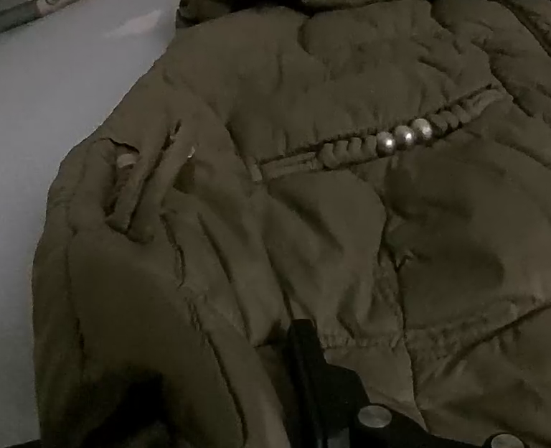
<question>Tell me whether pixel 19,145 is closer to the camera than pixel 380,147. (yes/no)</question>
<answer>No.</answer>
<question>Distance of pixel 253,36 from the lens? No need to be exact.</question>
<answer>Approximately 28 cm.</answer>
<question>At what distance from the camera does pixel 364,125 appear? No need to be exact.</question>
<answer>Approximately 19 cm.</answer>
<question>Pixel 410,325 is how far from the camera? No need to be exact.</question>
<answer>Approximately 13 cm.</answer>
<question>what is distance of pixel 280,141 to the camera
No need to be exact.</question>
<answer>Approximately 20 cm.</answer>
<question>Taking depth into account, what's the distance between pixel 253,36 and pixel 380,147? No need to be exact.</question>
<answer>Approximately 15 cm.</answer>
